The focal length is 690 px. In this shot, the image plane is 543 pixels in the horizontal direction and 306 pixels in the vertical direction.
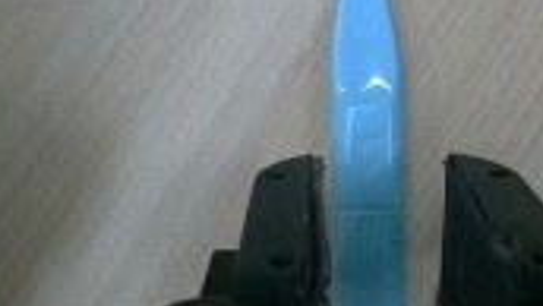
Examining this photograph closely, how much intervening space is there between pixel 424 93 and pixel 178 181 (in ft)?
0.150

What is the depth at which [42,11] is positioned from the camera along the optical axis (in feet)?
0.414

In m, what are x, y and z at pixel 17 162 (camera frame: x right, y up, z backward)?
(-0.045, -0.002, -0.126)

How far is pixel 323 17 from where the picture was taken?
0.120 meters

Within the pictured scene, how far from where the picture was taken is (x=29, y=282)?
0.408 ft

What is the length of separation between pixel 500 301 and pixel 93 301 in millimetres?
76

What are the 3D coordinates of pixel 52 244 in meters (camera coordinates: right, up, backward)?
(-0.039, -0.016, -0.124)

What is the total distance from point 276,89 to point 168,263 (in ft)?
0.118

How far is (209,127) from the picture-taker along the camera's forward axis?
0.122 metres

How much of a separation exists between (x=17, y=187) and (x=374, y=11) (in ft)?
0.231

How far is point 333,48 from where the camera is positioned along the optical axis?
0.118 m

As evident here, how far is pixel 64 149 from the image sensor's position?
12.5cm

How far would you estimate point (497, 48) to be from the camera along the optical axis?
0.117 m

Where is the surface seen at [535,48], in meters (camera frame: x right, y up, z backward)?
(0.046, 0.018, -0.116)

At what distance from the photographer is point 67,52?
0.125 metres

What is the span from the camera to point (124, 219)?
123mm
